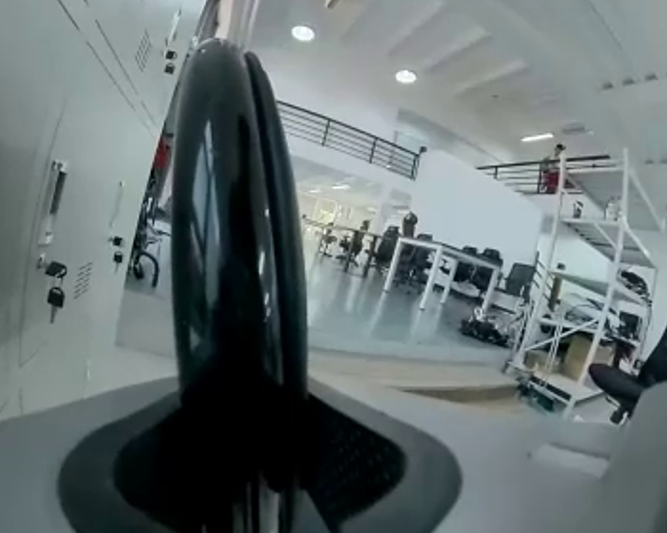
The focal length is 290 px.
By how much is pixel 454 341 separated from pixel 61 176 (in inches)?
97.66

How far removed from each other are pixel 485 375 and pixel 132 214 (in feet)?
7.100

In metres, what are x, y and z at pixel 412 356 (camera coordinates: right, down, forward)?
(0.510, 0.570, 1.870)

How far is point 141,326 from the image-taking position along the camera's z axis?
3.837 feet

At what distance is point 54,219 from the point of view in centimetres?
24.4

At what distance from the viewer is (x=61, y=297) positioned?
0.825 feet

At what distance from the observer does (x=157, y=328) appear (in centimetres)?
120.1

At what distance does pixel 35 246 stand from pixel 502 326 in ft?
9.999

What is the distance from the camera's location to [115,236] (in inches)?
19.63

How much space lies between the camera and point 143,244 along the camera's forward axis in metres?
1.304

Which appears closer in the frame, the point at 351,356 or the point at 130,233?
the point at 130,233

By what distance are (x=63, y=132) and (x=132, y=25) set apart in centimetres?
22.4

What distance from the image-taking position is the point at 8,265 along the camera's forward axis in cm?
17.1

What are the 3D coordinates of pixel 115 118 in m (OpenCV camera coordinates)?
(-0.345, -0.243, 0.341)

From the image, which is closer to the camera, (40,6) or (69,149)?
(40,6)

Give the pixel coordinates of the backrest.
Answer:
[233,307]

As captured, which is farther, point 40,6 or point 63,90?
point 63,90

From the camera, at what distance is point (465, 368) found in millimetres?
1933
